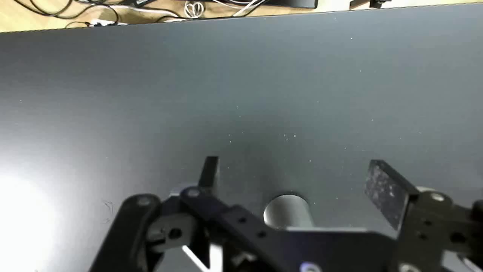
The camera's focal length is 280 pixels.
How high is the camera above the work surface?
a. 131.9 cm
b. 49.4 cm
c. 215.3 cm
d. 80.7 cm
b. 49.4 cm
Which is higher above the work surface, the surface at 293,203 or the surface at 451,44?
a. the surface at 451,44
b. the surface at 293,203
b. the surface at 293,203
